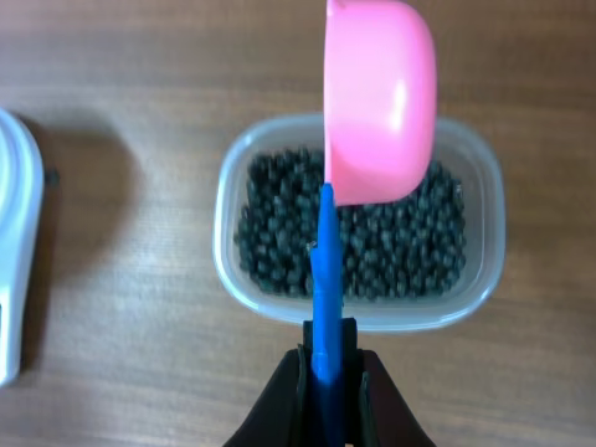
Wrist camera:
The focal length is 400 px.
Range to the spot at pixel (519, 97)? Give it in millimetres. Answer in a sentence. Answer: From where the picture was taken, the spot at pixel (519, 97) is about 285 mm away.
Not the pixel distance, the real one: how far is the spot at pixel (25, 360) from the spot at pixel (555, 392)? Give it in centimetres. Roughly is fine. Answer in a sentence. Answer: The spot at pixel (25, 360) and the spot at pixel (555, 392) sit about 39 cm from each other.
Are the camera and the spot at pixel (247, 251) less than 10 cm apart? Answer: No
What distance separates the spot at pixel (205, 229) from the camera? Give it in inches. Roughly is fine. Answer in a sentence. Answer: The distance between the lens and the spot at pixel (205, 229) is 12 in.
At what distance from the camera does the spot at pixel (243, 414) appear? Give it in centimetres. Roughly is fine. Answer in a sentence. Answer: Relative to the camera, the spot at pixel (243, 414) sits at a depth of 29 cm.
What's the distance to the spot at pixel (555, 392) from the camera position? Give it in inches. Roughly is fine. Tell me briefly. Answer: The depth of the spot at pixel (555, 392) is 10 in.
